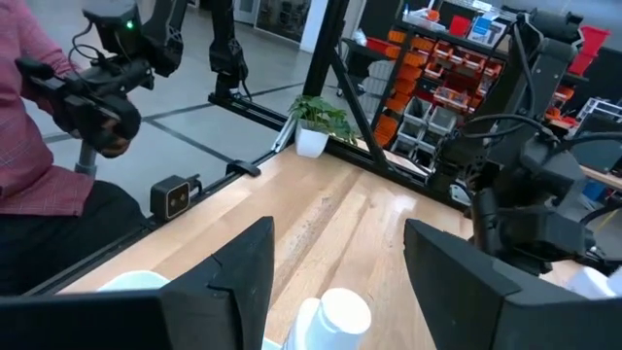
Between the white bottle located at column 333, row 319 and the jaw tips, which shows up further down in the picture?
In the picture, the white bottle located at column 333, row 319 appears further down.
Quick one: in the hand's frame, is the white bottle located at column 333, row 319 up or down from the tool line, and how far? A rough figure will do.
Go 6 cm down.
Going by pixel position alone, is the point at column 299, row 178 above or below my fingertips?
The point at column 299, row 178 appears above the fingertips in the image.
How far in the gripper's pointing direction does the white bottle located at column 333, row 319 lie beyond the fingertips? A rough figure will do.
About 2 cm along the axis.
